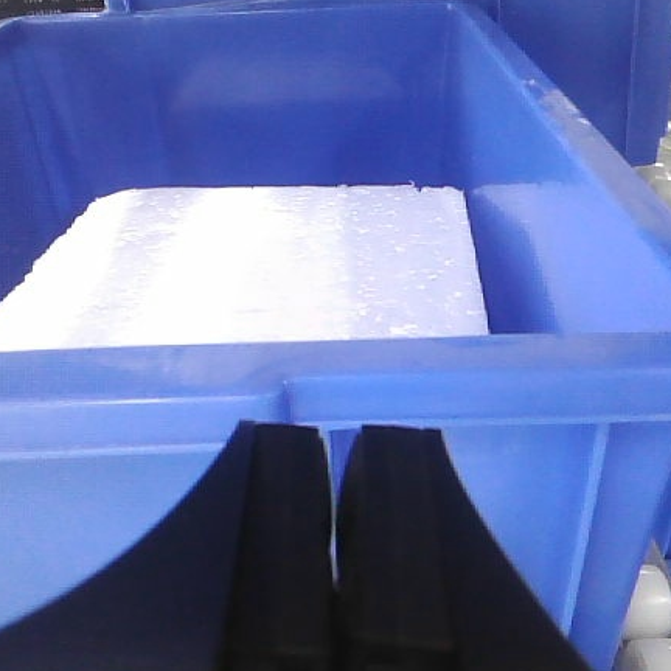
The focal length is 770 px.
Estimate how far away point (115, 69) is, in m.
0.586
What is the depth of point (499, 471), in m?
0.198
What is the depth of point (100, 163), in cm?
60.3
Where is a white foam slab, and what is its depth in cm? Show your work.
Location: (157, 266)
Edge pixels: (32, 271), (474, 256)
Span in the image = sqrt((474 - 32)^2 + (271 - 256)^2) = 442 px
True span: about 24.2 cm
Depth = focal length * true span / span in the image = 770 * 24.2 / 442 = 42.2 cm
